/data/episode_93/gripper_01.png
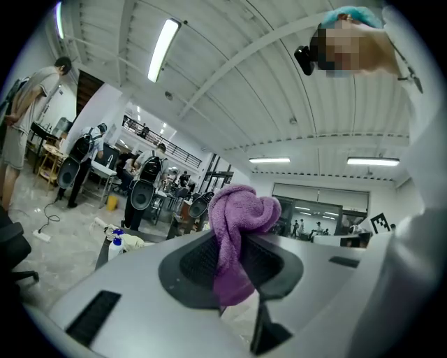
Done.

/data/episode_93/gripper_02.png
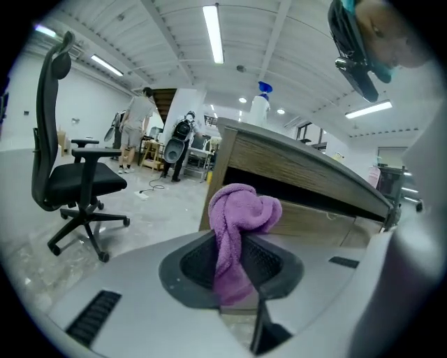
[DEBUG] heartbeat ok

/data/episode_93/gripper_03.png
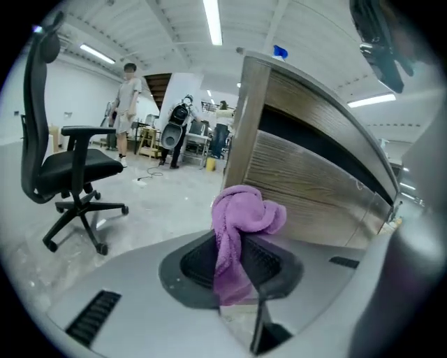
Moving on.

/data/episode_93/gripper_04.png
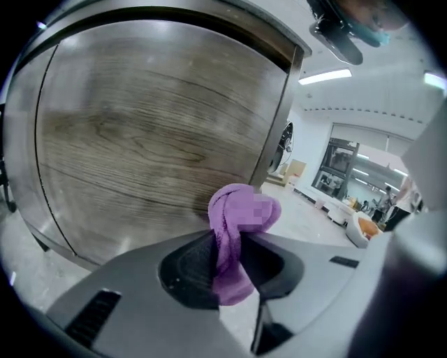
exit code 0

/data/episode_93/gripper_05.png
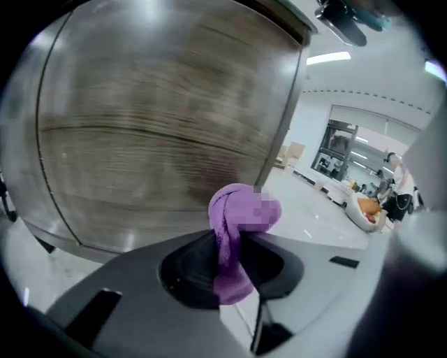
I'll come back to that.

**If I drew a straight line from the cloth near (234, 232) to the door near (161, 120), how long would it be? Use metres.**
0.12 m

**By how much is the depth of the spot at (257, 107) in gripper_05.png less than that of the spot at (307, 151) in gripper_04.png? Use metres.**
2.84 m

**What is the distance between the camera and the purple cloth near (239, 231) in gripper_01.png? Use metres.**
0.09 m

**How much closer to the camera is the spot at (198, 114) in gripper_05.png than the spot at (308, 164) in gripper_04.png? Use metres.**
2.80 m

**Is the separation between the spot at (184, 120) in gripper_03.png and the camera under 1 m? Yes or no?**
no

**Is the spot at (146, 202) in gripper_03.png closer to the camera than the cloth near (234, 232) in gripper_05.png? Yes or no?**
no

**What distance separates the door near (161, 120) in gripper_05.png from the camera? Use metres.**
0.09 m

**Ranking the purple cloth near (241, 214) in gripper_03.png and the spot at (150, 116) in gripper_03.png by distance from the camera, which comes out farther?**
the spot at (150, 116) in gripper_03.png

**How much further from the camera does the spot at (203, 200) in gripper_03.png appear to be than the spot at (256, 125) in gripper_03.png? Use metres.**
1.10 m

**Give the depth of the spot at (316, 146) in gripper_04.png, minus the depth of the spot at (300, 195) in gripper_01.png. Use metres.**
-0.68 m

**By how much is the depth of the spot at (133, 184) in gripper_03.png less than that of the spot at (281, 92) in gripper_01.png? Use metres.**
0.17 m

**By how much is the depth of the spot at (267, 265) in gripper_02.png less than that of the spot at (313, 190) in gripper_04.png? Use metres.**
2.62 m

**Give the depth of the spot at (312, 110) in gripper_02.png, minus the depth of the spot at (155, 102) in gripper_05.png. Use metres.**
2.17 m

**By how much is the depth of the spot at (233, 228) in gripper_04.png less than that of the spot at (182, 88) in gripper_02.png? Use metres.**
2.54 m

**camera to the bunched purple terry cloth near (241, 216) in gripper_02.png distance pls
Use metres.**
0.09 m

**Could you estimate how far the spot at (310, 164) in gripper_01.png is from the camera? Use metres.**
2.60 m

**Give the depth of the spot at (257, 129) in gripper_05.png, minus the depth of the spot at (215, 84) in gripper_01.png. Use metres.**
-1.33 m

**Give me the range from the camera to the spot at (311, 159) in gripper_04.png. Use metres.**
2.84 m

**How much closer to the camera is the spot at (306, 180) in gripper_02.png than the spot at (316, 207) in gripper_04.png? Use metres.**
1.98 m

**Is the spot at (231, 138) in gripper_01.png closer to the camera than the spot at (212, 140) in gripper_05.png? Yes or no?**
no

